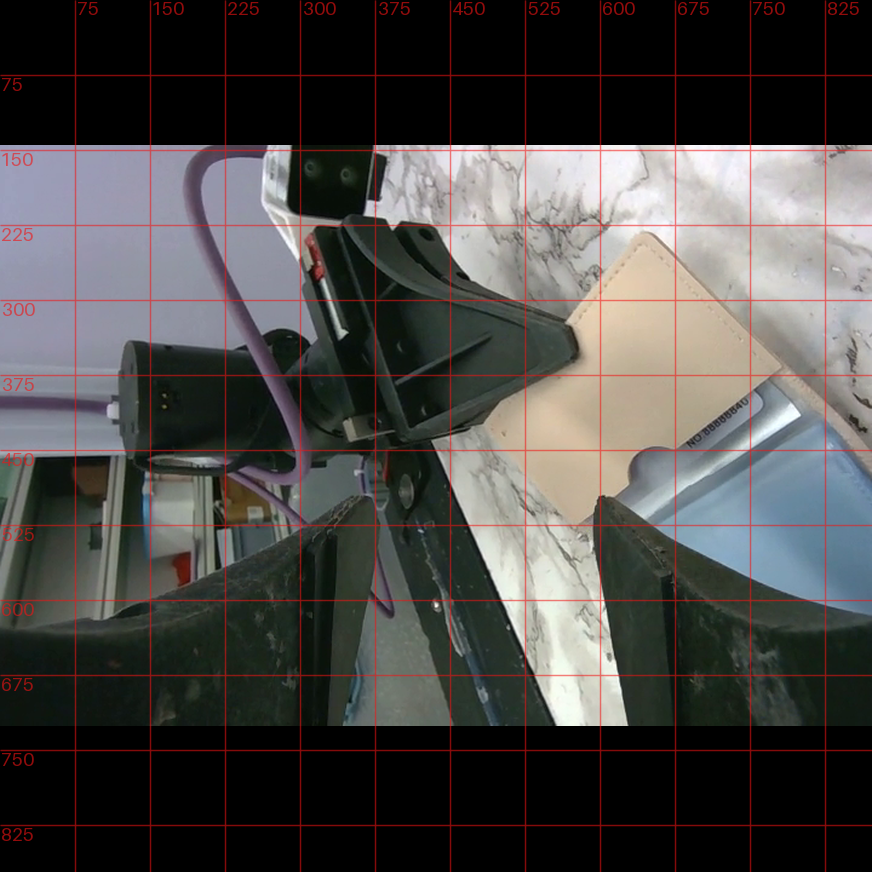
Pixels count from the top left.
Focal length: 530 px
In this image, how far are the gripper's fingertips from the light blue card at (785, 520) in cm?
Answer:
10.3 centimetres.
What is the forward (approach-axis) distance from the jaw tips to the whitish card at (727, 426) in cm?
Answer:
2.9 centimetres.
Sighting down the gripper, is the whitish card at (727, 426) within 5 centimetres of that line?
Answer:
No.
